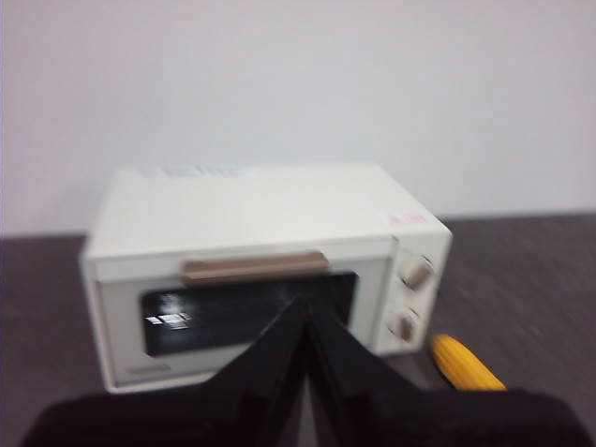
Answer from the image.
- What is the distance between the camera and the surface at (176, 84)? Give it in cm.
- 70.0cm
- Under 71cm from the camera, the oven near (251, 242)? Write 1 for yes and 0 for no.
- 1
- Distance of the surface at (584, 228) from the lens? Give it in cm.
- 91.6cm
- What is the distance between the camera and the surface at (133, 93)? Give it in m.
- 0.693m
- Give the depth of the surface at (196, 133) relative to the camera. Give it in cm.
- 74.5cm
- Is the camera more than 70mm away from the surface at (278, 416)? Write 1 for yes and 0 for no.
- 1
